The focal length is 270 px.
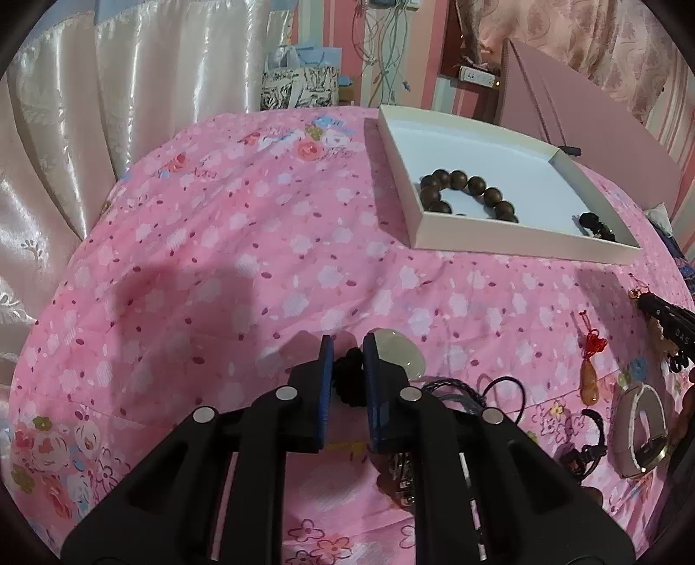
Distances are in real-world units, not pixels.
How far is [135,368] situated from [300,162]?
227 millimetres

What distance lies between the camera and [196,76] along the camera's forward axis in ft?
1.035

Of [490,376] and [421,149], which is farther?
[421,149]

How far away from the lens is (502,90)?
0.687 m

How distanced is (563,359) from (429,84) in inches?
41.82

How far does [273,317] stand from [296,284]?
2.5 centimetres

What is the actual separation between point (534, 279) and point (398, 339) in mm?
131

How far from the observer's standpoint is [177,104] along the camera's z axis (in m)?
0.315

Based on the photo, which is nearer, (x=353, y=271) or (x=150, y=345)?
(x=150, y=345)

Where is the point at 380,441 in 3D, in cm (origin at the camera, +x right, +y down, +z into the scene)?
(0.9, 4.4, 6.2)

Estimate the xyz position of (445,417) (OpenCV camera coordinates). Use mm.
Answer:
(27, 39, 64)

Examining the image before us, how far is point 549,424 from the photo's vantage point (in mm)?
108

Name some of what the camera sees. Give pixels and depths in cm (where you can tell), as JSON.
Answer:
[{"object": "red knot", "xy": [595, 343]}, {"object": "black ruffled bracelet", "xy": [596, 226]}, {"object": "black knotted cord", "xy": [350, 370]}, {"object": "flowered bedspread", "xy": [217, 260], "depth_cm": 16.3}, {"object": "shallow white box", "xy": [498, 245], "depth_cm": 18.2}, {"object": "pale strap", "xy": [643, 430]}]

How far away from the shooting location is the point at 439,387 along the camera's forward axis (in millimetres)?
126

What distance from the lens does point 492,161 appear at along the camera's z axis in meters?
0.293

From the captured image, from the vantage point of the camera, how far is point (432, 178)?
21.7 cm

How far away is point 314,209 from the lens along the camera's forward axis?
0.202 metres
